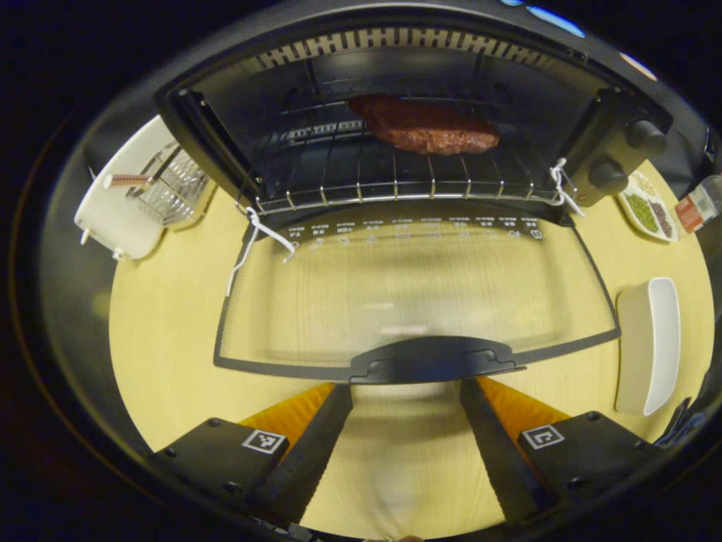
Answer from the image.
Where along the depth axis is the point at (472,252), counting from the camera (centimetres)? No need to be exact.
Roughly 18 cm.
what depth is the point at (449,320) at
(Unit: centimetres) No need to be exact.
Depth: 16 cm.
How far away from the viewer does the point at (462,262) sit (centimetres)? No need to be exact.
Somewhere near 18 cm.
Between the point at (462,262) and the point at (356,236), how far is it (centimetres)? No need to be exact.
The distance is about 9 cm.
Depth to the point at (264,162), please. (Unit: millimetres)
It's about 180 mm away.
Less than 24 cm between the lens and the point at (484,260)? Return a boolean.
true
